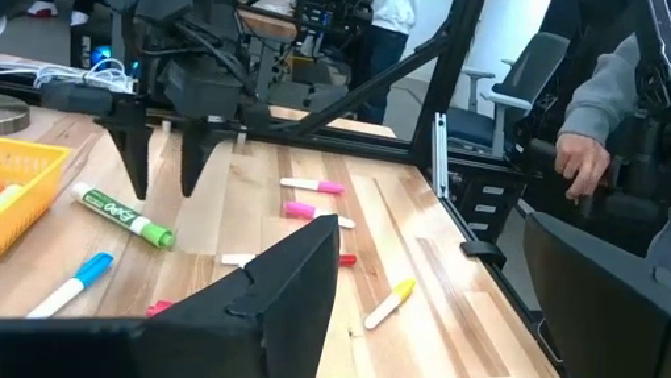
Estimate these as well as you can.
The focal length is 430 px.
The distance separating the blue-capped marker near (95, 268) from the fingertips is 35.6 cm.
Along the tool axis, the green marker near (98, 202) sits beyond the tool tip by 27.9 cm.
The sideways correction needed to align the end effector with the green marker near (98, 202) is 30.6 cm to the left.
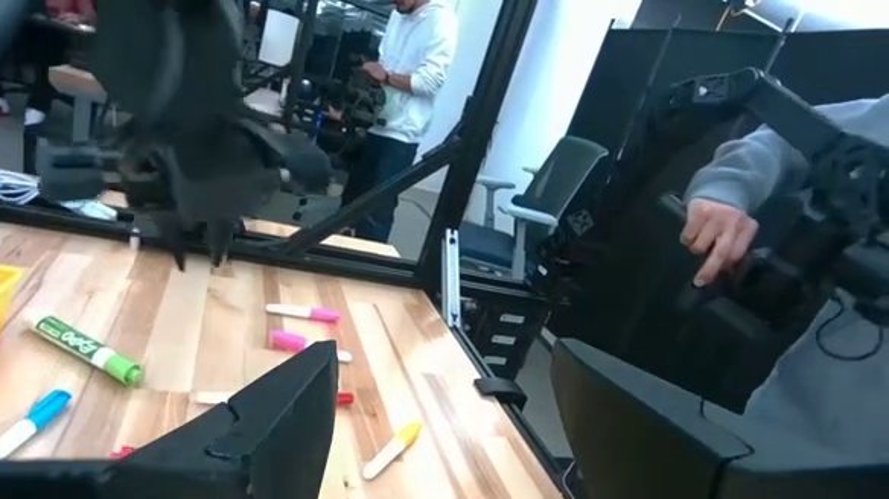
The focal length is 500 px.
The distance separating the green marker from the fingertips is 42.4 cm.
